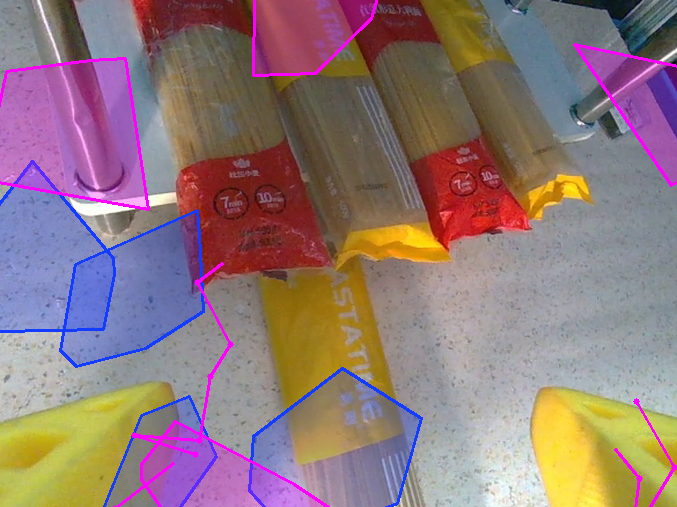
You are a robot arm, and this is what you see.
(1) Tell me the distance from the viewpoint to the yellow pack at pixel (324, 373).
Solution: 32.1 centimetres
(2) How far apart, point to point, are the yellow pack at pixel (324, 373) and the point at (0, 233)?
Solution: 24.6 centimetres
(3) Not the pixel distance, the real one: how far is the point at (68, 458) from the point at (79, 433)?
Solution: 0.7 centimetres
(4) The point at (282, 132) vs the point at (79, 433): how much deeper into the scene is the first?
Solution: 24.6 centimetres
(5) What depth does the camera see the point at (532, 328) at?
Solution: 42.5 centimetres
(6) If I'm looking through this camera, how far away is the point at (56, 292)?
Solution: 31.2 centimetres
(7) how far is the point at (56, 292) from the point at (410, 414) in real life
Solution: 27.4 centimetres
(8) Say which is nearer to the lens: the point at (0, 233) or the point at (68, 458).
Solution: the point at (68, 458)
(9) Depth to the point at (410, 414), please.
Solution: 35.6 centimetres
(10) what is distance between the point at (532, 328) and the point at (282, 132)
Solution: 29.4 centimetres
